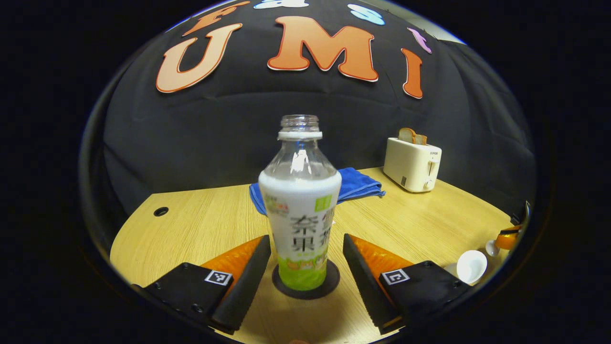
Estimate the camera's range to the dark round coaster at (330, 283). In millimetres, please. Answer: 167 mm
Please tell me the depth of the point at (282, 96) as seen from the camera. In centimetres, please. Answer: 40.0 cm
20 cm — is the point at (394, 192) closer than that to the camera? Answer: no
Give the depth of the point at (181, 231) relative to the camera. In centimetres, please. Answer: 24.8 cm
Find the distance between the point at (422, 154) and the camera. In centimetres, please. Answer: 38.7 cm
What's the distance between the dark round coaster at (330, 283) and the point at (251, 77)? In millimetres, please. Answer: 564 mm
